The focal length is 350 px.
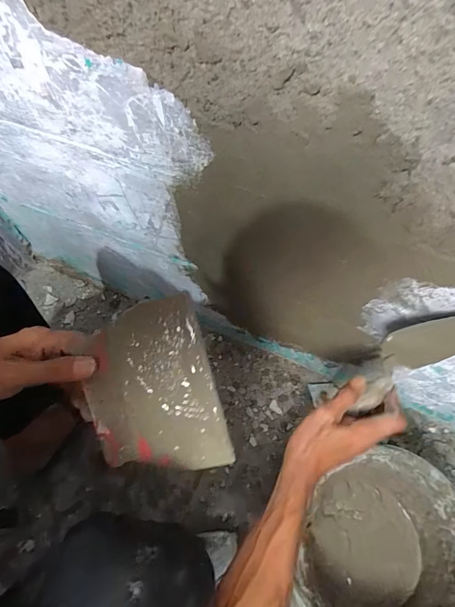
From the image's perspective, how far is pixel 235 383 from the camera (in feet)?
2.587

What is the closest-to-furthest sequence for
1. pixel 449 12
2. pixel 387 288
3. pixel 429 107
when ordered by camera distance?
pixel 449 12 < pixel 429 107 < pixel 387 288

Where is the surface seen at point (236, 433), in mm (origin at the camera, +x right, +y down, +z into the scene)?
(20, 277, 737)

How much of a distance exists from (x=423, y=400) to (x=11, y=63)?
0.833 meters

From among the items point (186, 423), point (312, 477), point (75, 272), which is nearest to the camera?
point (186, 423)

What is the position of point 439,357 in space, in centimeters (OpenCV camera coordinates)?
(28.0, 7.1, 45.7)

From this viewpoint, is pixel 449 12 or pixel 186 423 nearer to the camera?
pixel 449 12

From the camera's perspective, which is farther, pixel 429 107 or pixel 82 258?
pixel 82 258

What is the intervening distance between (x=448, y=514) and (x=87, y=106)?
75.1 cm

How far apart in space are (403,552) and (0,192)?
3.321 feet

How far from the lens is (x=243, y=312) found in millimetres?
700

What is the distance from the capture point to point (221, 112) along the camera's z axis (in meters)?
0.349

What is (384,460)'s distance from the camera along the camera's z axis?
564 mm

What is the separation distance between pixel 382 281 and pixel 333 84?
9.68 inches

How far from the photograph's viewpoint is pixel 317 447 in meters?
0.415

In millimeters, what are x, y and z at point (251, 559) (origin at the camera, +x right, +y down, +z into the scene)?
(25, 270, 366)

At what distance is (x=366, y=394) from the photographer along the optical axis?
0.446m

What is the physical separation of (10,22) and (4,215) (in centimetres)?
51.6

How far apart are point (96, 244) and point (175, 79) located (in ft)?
1.500

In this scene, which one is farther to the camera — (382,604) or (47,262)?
(47,262)

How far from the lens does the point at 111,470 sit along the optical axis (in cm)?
72.1

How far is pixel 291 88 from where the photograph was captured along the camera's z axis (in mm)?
299

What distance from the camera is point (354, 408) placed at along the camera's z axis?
0.448 m
